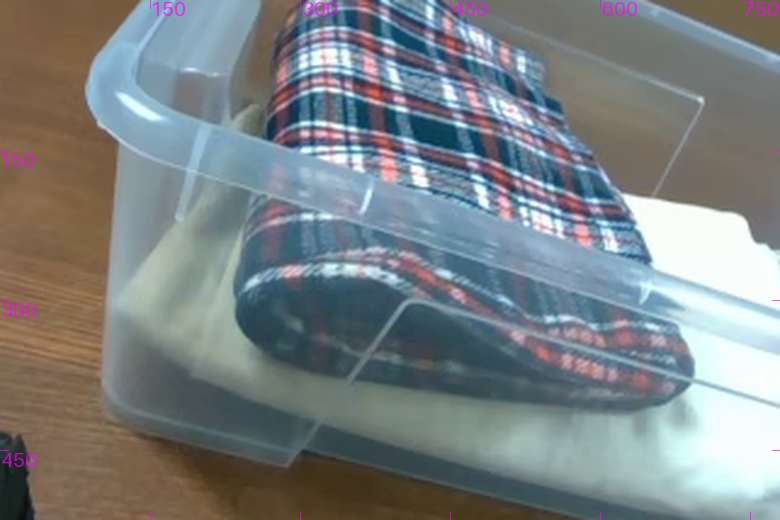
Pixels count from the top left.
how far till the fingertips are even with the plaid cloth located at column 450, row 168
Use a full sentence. Measured along the approach axis, the fingertips are short of the plaid cloth located at column 450, row 168 by 20.3 cm.
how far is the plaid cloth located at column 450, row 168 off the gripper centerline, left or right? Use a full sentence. The left/right displacement of the plaid cloth located at column 450, row 168 relative to the tool tip is 1.4 cm right.
